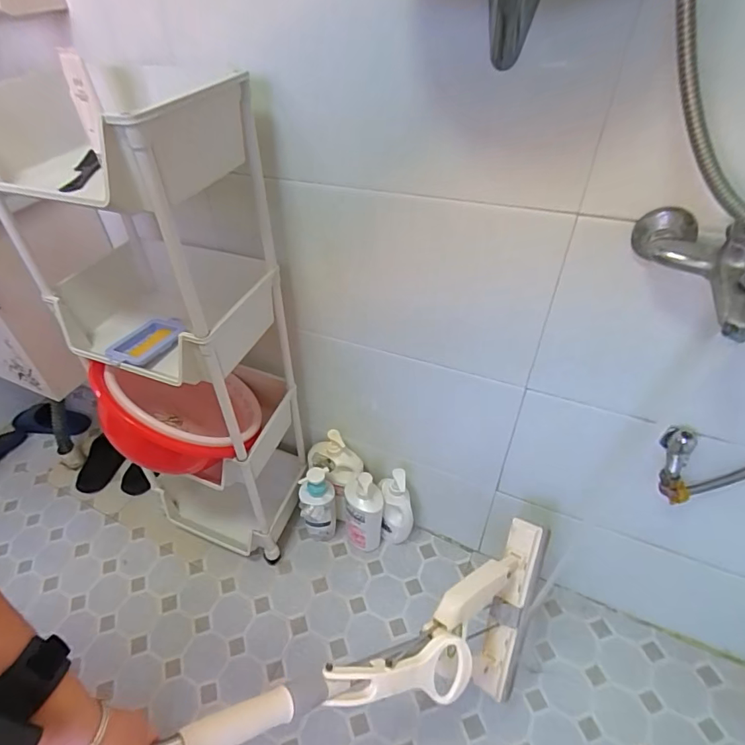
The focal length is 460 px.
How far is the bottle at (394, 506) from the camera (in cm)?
108.0
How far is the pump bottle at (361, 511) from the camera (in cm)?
107.0
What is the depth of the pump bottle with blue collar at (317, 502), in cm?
108.4
